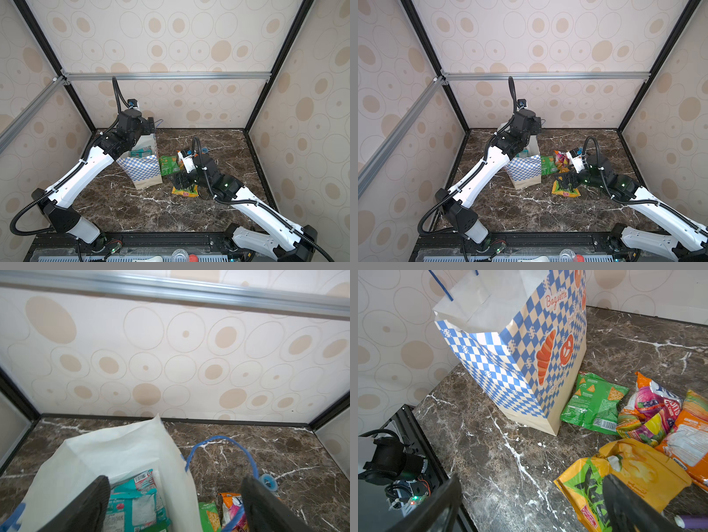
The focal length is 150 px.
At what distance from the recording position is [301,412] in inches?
25.20

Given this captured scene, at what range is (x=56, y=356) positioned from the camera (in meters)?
0.426

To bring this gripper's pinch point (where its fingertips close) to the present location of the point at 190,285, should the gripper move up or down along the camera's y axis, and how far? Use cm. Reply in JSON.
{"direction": "up", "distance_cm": 26.9}

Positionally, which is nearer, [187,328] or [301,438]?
[187,328]

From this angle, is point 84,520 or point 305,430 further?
point 305,430

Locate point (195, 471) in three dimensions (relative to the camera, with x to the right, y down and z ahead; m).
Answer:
(0.065, 0.213, 0.474)

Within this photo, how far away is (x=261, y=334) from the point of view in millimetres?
404

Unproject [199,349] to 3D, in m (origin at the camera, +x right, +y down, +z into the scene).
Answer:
(0.071, -0.142, 0.430)

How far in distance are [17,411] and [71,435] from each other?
216mm

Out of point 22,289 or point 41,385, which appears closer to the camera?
point 22,289

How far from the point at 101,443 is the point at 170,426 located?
0.350 m

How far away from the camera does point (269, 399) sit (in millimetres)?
581

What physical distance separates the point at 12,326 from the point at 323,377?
938mm

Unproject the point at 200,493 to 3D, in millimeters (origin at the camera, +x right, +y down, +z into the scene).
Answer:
(77, 257, 434)

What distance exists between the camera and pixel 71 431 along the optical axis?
522mm

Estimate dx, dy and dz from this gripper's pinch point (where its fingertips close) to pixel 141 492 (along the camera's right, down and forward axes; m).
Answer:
(-0.088, 0.173, 0.289)

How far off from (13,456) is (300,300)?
865mm

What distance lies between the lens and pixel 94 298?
0.332m

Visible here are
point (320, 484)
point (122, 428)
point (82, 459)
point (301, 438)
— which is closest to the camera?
point (122, 428)

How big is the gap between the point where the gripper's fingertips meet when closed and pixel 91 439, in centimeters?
19.0

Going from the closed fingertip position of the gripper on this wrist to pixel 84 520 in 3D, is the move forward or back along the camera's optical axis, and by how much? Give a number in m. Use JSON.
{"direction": "back", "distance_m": 0.024}

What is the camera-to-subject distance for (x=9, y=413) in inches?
19.53

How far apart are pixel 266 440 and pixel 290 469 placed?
113 mm

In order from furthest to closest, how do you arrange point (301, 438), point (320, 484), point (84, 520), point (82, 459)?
point (301, 438) → point (320, 484) → point (82, 459) → point (84, 520)

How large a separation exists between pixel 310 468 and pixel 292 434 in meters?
0.131

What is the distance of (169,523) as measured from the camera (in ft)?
1.175

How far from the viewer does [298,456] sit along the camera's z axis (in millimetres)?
547
